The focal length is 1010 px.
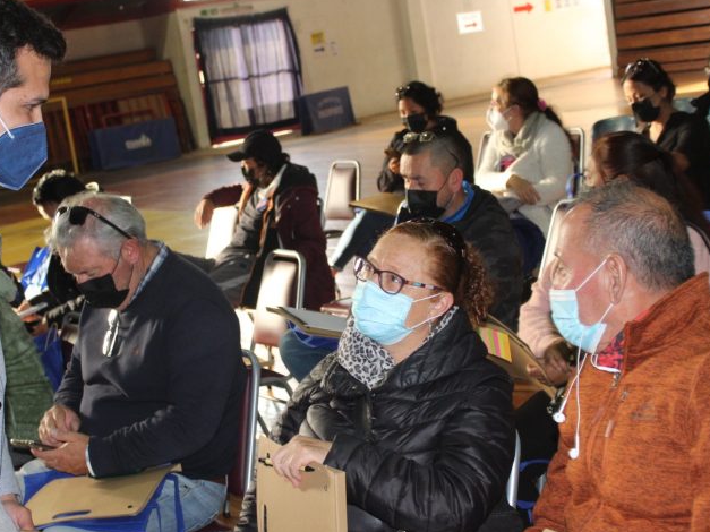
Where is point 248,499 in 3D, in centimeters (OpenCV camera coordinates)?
(-25, 54, 232)

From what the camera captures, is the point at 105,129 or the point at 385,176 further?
the point at 105,129

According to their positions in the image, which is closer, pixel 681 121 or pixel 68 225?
pixel 68 225

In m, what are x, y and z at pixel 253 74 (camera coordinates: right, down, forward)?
(-2.17, -4.08, 21.43)

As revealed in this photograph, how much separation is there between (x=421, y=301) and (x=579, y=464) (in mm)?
521

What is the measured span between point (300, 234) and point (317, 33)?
17.6m

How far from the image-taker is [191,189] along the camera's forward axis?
48.7ft

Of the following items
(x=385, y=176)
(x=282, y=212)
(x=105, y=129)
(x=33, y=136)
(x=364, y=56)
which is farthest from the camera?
(x=364, y=56)

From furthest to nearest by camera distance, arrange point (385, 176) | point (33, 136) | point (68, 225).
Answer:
point (385, 176), point (68, 225), point (33, 136)

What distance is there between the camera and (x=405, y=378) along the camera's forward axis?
2.16 metres

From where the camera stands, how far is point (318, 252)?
5.33 metres

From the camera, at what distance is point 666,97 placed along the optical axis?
20.5 ft

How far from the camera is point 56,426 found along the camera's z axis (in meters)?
3.00

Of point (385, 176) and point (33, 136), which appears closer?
point (33, 136)

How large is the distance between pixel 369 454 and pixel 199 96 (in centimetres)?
1939

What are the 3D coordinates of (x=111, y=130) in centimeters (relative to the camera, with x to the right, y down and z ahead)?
(-470, -261, 1934)

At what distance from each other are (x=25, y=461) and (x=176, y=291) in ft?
4.15

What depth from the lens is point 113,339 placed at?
3.04m

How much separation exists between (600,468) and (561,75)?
2442 cm

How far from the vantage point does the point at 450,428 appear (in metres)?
2.10

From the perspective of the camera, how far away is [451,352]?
2.16 metres

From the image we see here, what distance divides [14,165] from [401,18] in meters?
22.2

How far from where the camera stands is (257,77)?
21493mm
